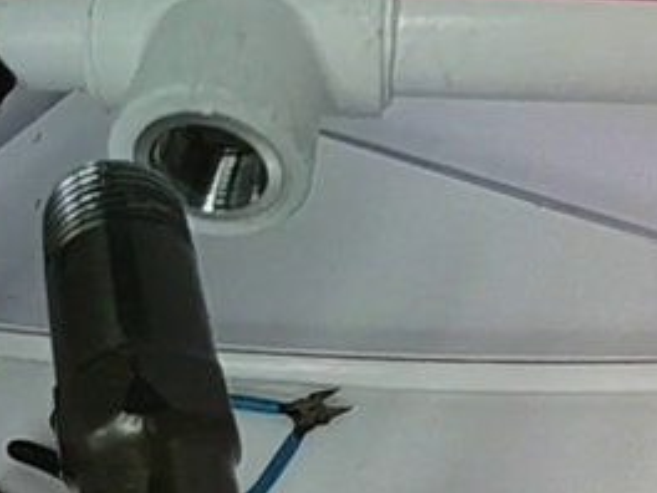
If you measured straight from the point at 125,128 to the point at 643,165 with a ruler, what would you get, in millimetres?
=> distance from the point at 125,128 to the point at 643,165 is roughly 587 millimetres
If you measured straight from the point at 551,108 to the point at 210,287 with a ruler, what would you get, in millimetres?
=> distance from the point at 551,108 to the point at 210,287 is roughly 303 millimetres
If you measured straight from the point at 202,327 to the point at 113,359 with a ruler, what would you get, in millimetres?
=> distance from the point at 202,327 to the point at 113,359 is roughly 12 millimetres
